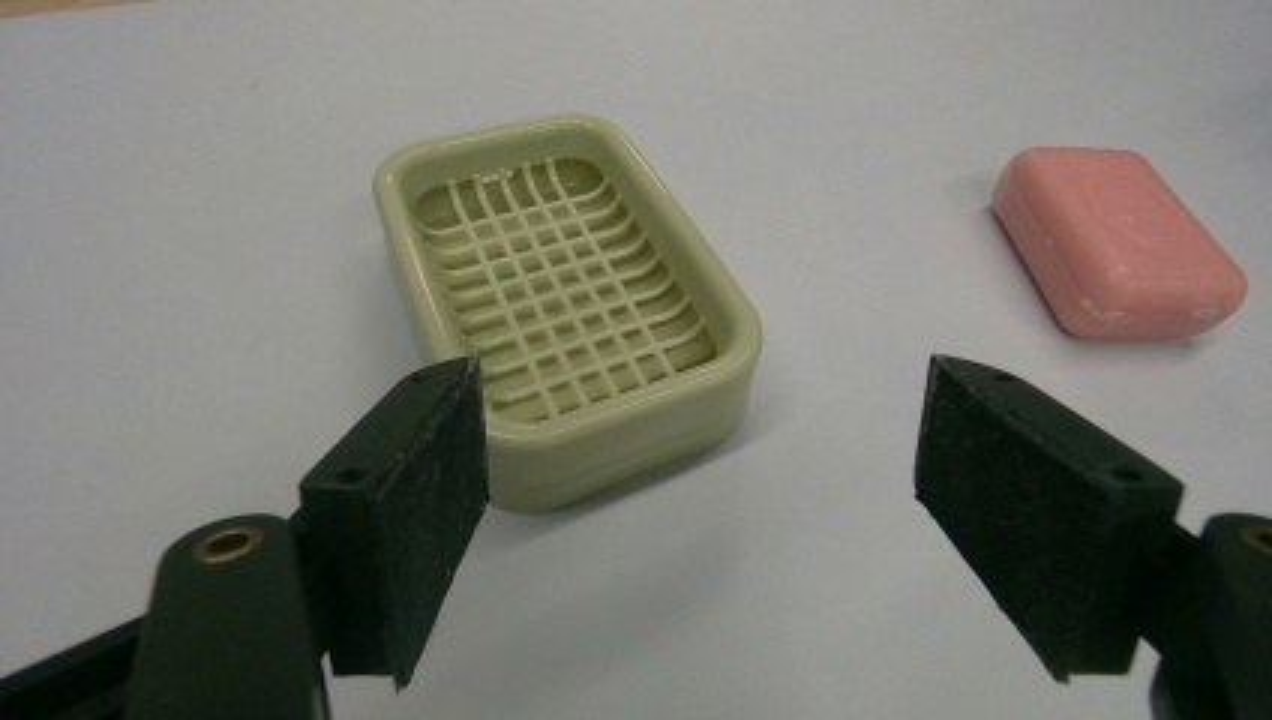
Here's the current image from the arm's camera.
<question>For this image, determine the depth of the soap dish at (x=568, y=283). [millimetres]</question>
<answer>~205 mm.</answer>
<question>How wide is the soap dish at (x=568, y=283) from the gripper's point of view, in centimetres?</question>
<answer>~8.4 cm.</answer>
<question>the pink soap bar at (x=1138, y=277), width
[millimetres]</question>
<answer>~82 mm.</answer>
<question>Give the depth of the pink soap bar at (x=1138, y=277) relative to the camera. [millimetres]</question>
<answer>~205 mm.</answer>
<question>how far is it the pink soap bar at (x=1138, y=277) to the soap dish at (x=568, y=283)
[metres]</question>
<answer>~0.181 m.</answer>
